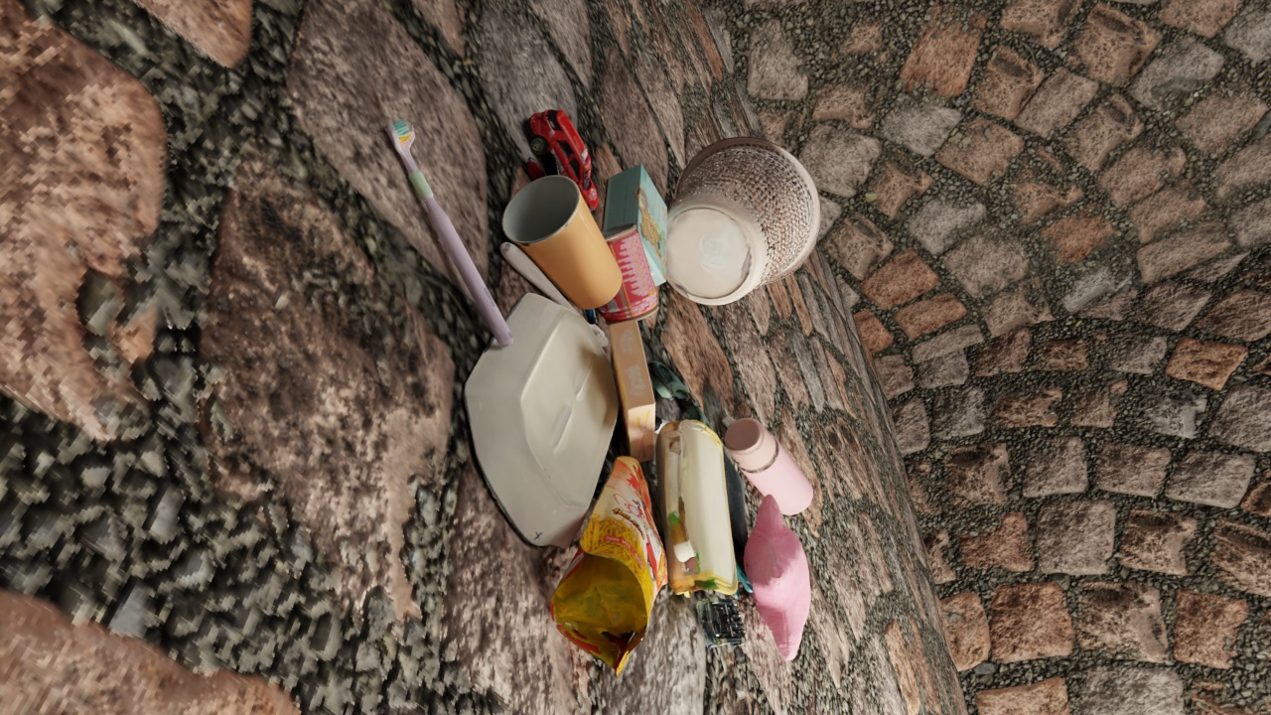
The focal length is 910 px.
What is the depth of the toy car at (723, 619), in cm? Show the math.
Endpoints: (717, 597), (717, 645)
True size ~ 4.9 cm
Apparent size = 645 - 597 = 48 px
Depth = focal length * true size / apparent size = 910 * 4.9 / 48 = 92.9 cm
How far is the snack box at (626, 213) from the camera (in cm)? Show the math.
Endpoints: (639, 165), (659, 285)
True size ~ 14.9 cm
Apparent size = sqrt((659 - 639)**2 + (285 - 165)**2) = 122 px
Depth = focal length * true size / apparent size = 910 * 14.9 / 122 = 111.1 cm
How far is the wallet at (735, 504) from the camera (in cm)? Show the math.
Endpoints: (728, 455), (742, 567)
True size ~ 14.2 cm
Apparent size = sqrt((742 - 728)**2 + (567 - 455)**2) = 113 px
Depth = focal length * true size / apparent size = 910 * 14.2 / 113 = 114.4 cm
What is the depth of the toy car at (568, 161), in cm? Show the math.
Endpoints: (568, 117), (589, 208)
True size ~ 10.1 cm
Apparent size = sqrt((589 - 568)**2 + (208 - 117)**2) = 93 px
Depth = focal length * true size / apparent size = 910 * 10.1 / 93 = 98.8 cm
